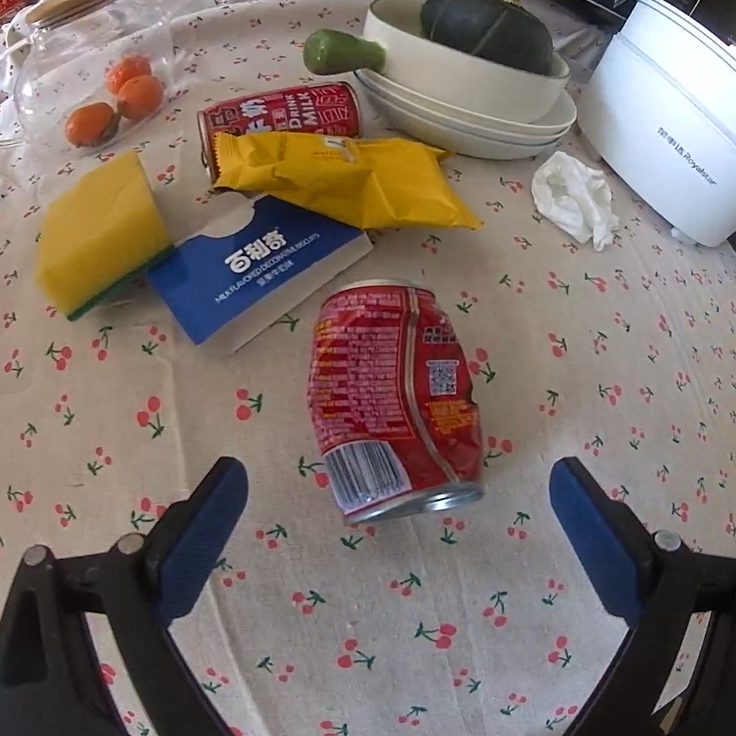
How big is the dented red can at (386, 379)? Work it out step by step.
Real size ≈ 7.9 cm
Edges: (365, 281), (416, 512)
Size in pixels = √((416 − 365)² + (512 − 281)²) = 237 px
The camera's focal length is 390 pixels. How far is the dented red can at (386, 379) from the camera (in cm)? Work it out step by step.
Distance from the camera = focal length × real size / size in pixels = 390 × 7.9 / 237 = 13.0 cm
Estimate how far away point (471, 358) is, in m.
0.179
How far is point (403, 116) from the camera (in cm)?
20.2
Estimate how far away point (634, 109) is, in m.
0.222
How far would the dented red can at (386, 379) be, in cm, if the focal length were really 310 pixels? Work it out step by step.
Distance from the camera = focal length × real size / size in pixels = 310 × 7.9 / 237 = 10.3 cm
